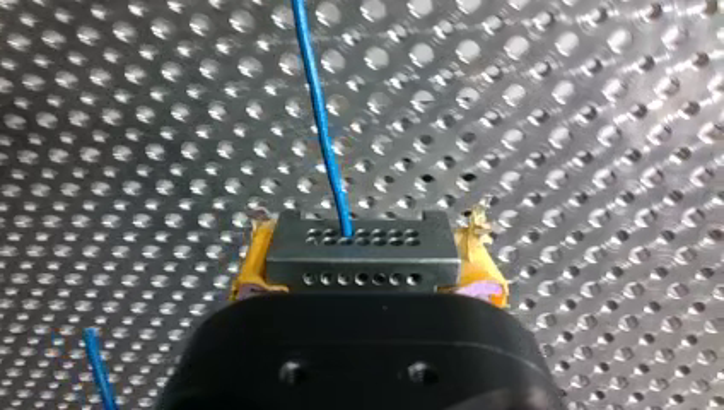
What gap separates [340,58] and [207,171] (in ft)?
0.310

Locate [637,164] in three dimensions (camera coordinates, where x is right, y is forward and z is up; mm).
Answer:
(122, 229, 24)

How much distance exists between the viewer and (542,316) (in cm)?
27.3

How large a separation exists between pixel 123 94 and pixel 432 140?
15.8 cm

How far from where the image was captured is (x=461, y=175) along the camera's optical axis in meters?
0.247

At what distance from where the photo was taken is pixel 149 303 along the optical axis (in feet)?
1.049

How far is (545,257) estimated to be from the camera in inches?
10.12

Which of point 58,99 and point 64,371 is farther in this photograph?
point 64,371

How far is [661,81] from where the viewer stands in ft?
0.703

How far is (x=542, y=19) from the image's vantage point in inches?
8.36

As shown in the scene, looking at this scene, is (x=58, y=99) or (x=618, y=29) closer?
(x=618, y=29)

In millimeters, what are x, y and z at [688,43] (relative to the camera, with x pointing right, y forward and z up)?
(130, 207, 71)

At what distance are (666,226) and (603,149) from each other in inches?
1.93

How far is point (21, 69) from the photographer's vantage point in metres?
0.267

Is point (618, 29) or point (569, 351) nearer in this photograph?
point (618, 29)

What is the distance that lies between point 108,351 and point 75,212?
0.336ft

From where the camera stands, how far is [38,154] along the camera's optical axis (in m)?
0.288

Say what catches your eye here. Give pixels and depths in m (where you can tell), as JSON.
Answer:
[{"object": "blue cable", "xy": [321, 120]}, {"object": "perforated table", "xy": [598, 128], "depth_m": 0.226}, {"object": "grey connector", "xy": [359, 245]}]
